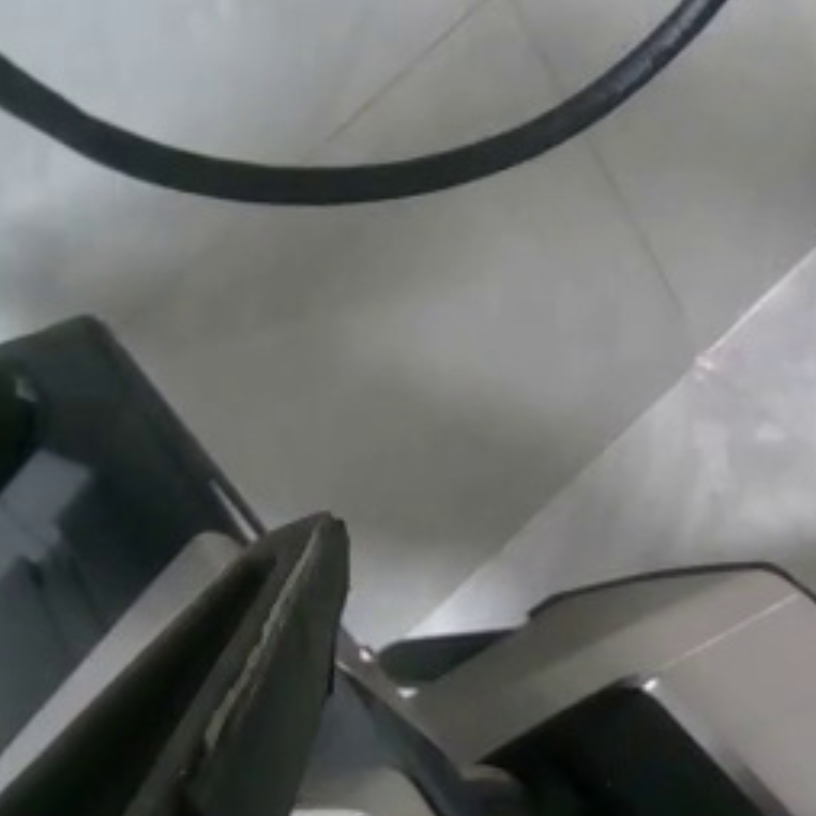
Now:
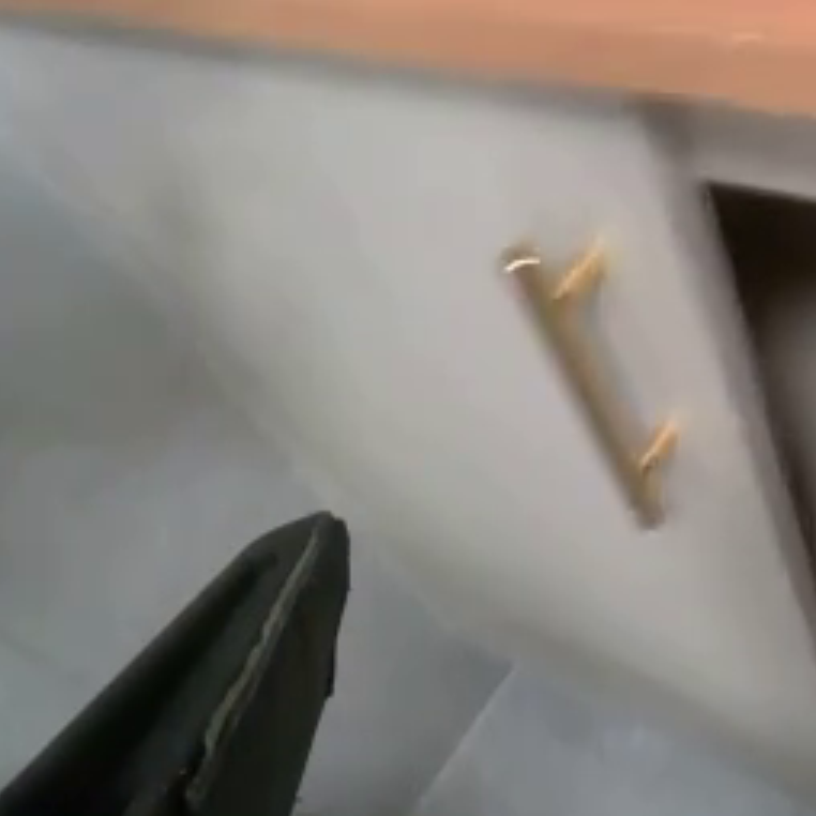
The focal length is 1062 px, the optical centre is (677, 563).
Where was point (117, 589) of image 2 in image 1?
out of view
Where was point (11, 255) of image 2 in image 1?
out of view
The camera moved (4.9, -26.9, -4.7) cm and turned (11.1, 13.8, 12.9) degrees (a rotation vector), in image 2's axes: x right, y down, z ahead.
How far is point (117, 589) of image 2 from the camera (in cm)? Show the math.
Match in image 1: out of view, so can't triangulate
Depth by eye ≈ 69.1 cm
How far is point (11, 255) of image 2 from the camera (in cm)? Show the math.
Match in image 1: out of view, so can't triangulate
Depth by eye ≈ 56.5 cm
